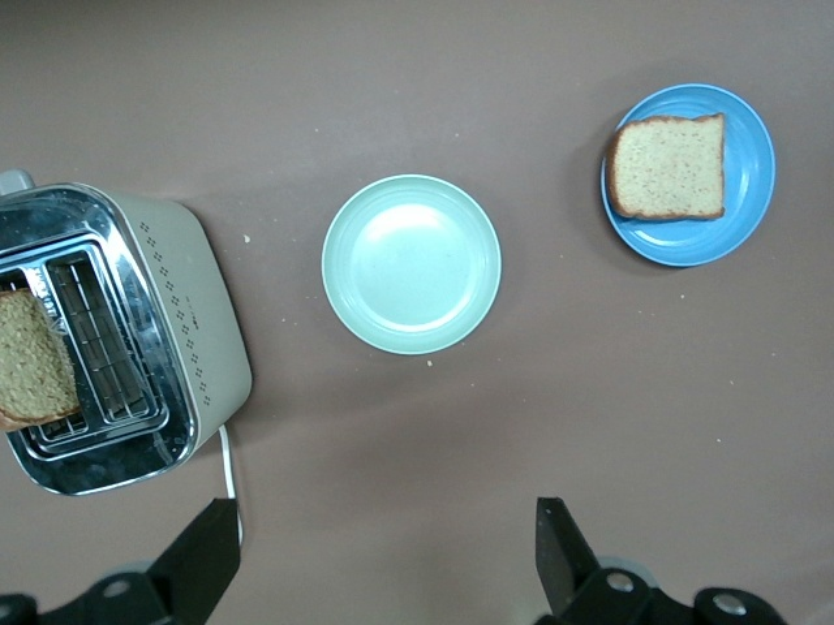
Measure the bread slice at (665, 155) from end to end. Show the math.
Actual size ≈ 11.0 cm
Edge pixels: (665, 116), (665, 219)
Apparent size = 219 - 116 = 103 px
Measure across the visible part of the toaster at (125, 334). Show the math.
Actual size ≈ 24.0 cm
Edge pixels: (118, 193), (133, 481)
Apparent size = √((133 - 118)² + (481 - 193)²) = 288 px
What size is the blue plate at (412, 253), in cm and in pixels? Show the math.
Actual size ≈ 19.9 cm
Edge pixels: (322, 264), (501, 264)
Apparent size = 501 - 322 = 179 px
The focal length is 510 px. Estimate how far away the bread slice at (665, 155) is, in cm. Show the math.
Distance = focal length × actual size / apparent size = 510 × 11.0 / 103 = 54.5 cm
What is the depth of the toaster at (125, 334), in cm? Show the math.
Distance = focal length × actual size / apparent size = 510 × 24.0 / 288 = 42.5 cm
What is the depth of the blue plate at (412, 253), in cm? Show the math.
Distance = focal length × actual size / apparent size = 510 × 19.9 / 179 = 56.7 cm
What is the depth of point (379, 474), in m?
0.62
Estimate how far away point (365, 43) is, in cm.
54.7
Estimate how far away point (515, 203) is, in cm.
57.9
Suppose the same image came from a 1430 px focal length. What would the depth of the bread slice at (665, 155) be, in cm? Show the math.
Distance = focal length × actual size / apparent size = 1430 × 11.0 / 103 = 152.7 cm
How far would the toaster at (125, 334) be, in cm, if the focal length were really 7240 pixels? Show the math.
Distance = focal length × actual size / apparent size = 7240 × 24.0 / 288 = 603.3 cm
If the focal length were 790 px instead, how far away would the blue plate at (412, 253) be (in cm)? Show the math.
Distance = focal length × actual size / apparent size = 790 × 19.9 / 179 = 87.8 cm
